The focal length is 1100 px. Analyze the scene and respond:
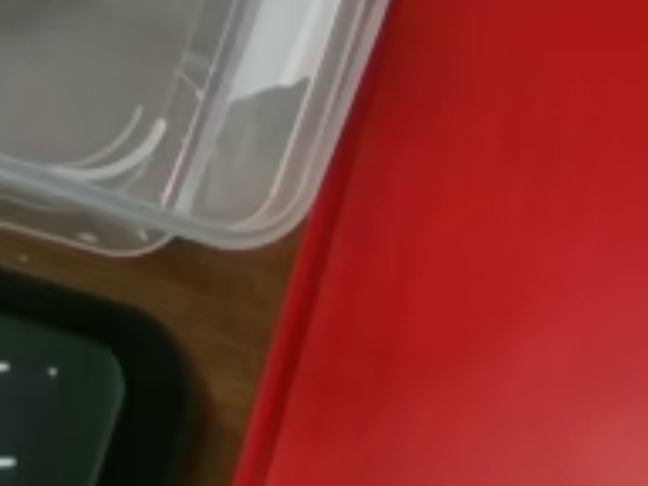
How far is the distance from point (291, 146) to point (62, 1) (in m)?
0.114

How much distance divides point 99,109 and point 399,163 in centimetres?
10.5

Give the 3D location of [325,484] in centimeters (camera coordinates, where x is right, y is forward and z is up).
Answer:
(0.2, 36.7, -7.8)

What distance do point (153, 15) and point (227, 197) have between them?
0.077 m

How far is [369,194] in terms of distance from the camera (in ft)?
1.245

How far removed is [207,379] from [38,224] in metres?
0.071

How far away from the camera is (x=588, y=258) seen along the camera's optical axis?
16.22 inches

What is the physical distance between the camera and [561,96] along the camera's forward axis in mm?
413

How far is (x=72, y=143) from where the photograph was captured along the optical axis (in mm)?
341

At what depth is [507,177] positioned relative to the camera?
40.1cm

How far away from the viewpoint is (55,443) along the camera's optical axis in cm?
33.6

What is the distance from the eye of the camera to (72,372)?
33.9cm

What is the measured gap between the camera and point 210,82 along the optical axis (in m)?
0.358

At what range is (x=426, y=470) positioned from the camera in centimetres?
38.1

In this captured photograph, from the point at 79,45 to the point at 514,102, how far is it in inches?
6.24

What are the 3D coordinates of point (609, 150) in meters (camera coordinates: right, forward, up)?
(0.112, 0.420, 0.036)

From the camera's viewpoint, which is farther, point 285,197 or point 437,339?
point 437,339

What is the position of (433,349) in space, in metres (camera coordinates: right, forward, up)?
(0.039, 0.386, -0.037)

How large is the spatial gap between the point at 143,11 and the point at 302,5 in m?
0.067
